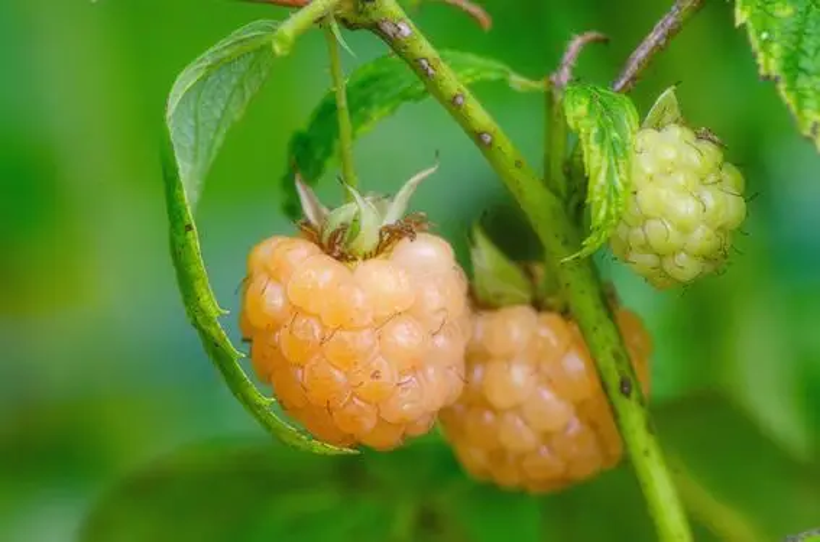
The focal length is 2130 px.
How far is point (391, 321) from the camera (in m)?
0.188
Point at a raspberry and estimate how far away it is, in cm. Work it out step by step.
Position in the image: (359, 330)
Endpoints: (258, 246), (446, 405)
Span in the image = sqrt((446 - 258)^2 + (405 - 246)^2) = 246 px
Actual span ≈ 2.2 cm
Distance = focal length * actual span / span in the image = 2130 * 2.2 / 246 = 19.0 cm
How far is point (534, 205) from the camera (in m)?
0.190
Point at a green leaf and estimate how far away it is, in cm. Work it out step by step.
Position in the image: (211, 312)
Endpoints: (162, 148), (295, 445)
Span in the image = sqrt((295 - 162)^2 + (445 - 148)^2) = 325 px
Actual span ≈ 2.7 cm
Distance = focal length * actual span / span in the image = 2130 * 2.7 / 325 = 17.7 cm
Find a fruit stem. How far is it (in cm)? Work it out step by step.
Position in the image: (342, 109)
Endpoints: (330, 18), (352, 200)
Span in the image = sqrt((352 - 330)^2 + (200 - 18)^2) = 183 px
Actual span ≈ 1.6 cm
Distance = focal length * actual span / span in the image = 2130 * 1.6 / 183 = 18.6 cm
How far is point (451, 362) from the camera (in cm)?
19.3
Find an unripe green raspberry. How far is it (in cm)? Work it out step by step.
Position in the image: (678, 207)
Endpoints: (668, 286), (689, 129)
Span in the image = sqrt((689 - 668)^2 + (286 - 129)^2) = 158 px
Actual span ≈ 1.4 cm
Distance = focal length * actual span / span in the image = 2130 * 1.4 / 158 = 18.9 cm
